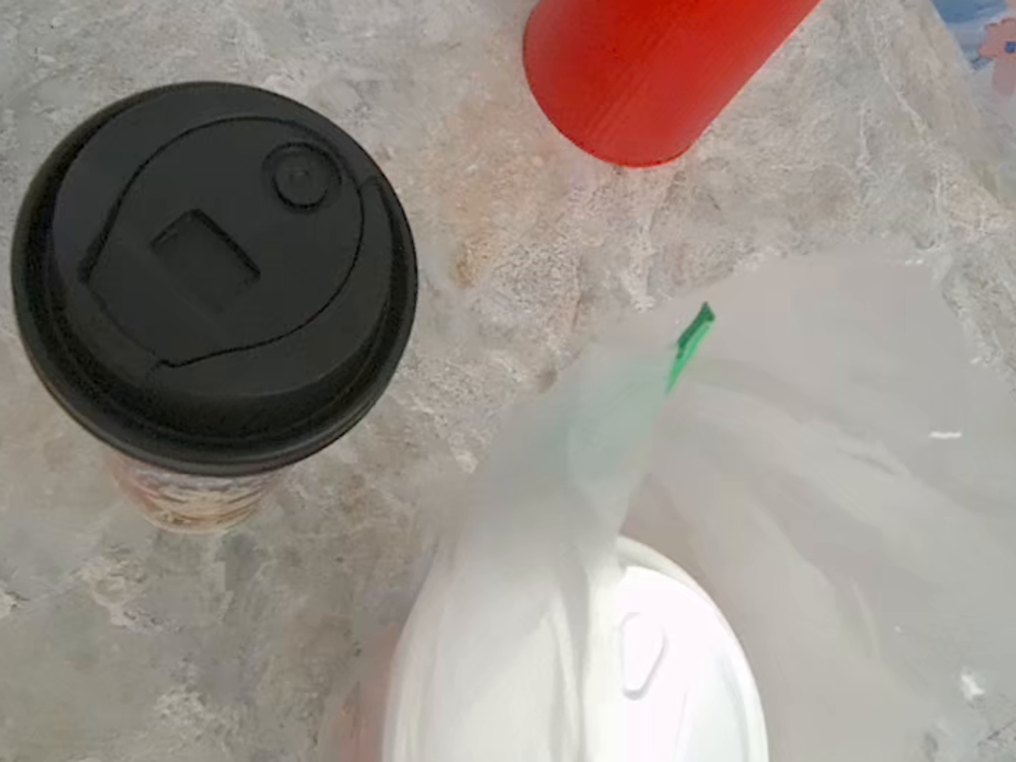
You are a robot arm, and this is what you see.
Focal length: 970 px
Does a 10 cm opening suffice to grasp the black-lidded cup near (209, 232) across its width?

yes

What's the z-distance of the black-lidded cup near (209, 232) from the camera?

around 21.2 cm

